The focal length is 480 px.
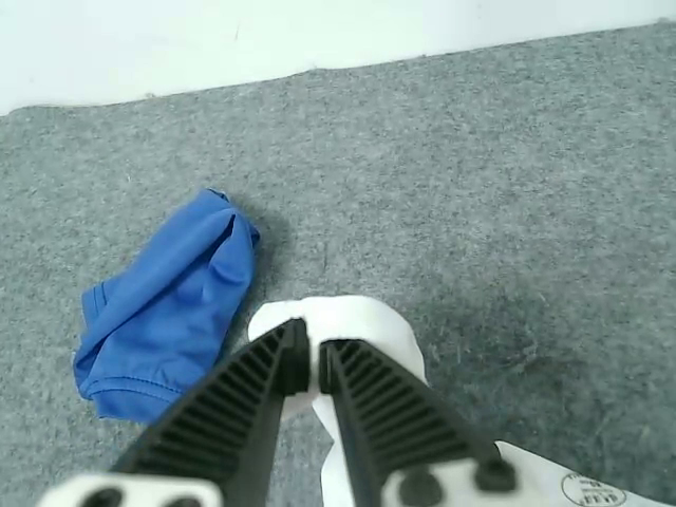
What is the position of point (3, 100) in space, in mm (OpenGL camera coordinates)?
(-370, 171, -529)

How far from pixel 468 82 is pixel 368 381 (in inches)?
15.66

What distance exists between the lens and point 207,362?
317mm

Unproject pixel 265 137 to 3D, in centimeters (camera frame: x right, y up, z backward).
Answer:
(-6.7, 11.0, -45.0)

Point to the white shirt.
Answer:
[354, 318]

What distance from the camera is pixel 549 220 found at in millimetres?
353

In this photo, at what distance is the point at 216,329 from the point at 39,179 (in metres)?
0.298

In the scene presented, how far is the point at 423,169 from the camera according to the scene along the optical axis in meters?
0.398

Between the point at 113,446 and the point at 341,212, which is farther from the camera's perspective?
the point at 341,212

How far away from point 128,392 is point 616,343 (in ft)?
1.008

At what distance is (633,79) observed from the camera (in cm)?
40.5

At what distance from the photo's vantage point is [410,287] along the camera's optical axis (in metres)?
0.346

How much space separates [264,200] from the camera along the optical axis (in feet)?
1.352

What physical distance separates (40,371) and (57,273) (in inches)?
3.48

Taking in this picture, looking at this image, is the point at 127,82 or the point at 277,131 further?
the point at 127,82

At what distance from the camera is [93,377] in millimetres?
305

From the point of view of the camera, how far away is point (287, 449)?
0.305m

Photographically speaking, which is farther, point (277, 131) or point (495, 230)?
point (277, 131)

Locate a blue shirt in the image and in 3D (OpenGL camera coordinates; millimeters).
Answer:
[164,306], at (-118, -36, -328)
